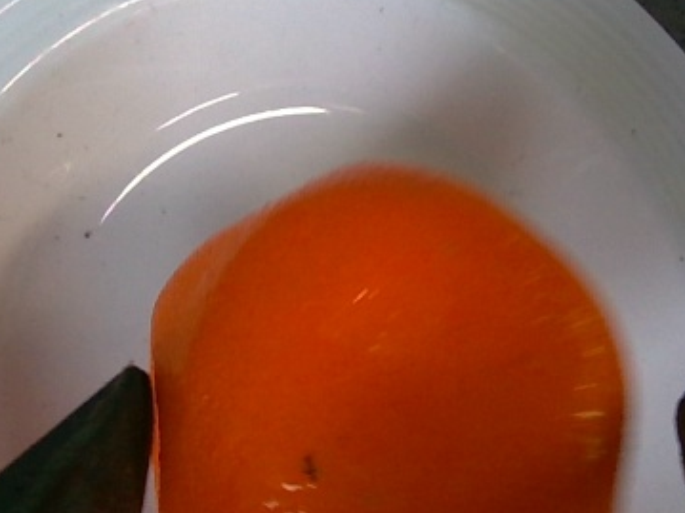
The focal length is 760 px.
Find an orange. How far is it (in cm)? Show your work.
Position in the image: (386, 370)
Edges: (159, 421), (621, 421)
Size in pixels = 621 - 159 = 462 px
Real size ≈ 5.6 cm
Distance from the camera = focal length × real size / size in pixels = 760 × 5.6 / 462 = 9.2 cm
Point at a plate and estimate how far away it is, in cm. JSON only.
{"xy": [119, 50], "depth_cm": 14.1}
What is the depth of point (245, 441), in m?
0.088
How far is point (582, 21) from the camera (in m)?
0.173
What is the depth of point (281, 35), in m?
0.157
